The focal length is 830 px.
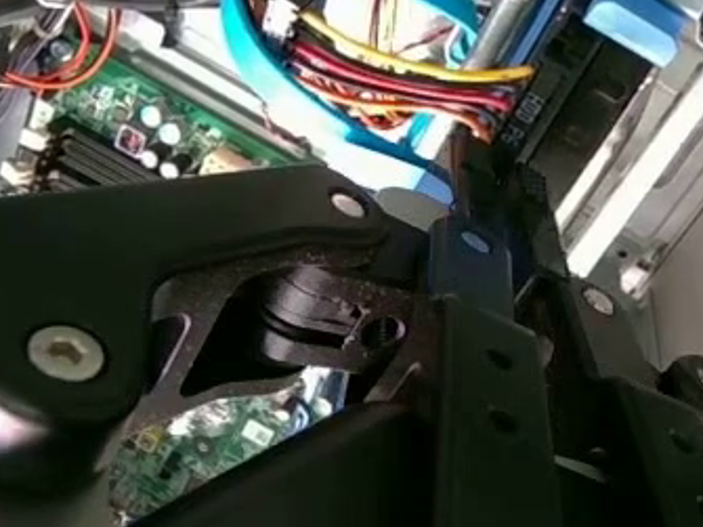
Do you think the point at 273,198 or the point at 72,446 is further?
the point at 273,198

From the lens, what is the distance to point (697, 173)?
0.306 meters

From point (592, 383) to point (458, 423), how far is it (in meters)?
0.031

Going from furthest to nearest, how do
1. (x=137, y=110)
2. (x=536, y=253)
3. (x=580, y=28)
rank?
(x=137, y=110) > (x=580, y=28) > (x=536, y=253)

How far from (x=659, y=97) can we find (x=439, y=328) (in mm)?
87

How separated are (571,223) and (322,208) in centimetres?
8.1

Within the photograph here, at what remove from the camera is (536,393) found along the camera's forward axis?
8.7cm

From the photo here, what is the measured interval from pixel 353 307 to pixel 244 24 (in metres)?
0.066

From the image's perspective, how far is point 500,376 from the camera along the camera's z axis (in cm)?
8.8

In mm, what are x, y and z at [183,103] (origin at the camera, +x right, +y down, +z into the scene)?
(-66, -63, 337)

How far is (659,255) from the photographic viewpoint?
12.79 inches

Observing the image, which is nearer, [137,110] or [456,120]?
[456,120]

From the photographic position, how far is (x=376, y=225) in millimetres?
111

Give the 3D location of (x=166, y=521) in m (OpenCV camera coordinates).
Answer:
(-0.015, 0.021, 0.068)

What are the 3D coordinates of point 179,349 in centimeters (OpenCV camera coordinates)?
(-1.9, 1.0, 9.8)

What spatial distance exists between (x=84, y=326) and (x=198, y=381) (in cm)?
3.4

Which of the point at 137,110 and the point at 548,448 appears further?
the point at 137,110

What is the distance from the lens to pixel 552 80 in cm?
15.6

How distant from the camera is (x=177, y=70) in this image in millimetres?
341

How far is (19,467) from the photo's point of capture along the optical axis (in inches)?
2.73

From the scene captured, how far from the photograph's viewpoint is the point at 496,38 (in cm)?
15.9

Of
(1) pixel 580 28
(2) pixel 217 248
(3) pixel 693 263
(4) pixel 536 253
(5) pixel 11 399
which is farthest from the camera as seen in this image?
(3) pixel 693 263
